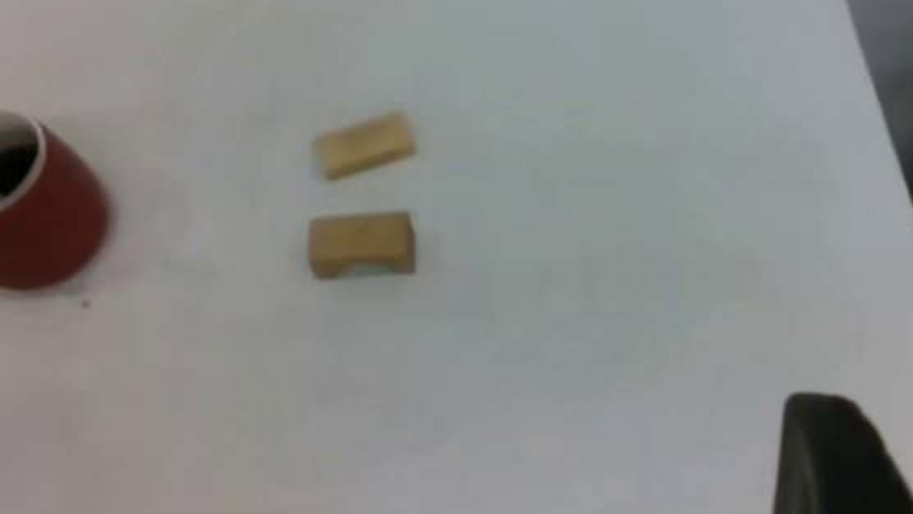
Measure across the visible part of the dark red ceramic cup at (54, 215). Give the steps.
Physical size: about 9.6 cm
Opposite edges: (54, 133), (54, 283)
Apparent size = 283 - 133 = 150 px
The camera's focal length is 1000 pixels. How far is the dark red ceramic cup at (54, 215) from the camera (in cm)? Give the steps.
Distance from the camera = focal length * physical size / apparent size = 1000 * 9.6 / 150 = 64.0 cm
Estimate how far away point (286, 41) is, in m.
0.730
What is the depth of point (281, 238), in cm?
64.3
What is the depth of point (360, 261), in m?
0.604
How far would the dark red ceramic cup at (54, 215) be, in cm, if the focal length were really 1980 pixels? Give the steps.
Distance from the camera = focal length * physical size / apparent size = 1980 * 9.6 / 150 = 126.7 cm
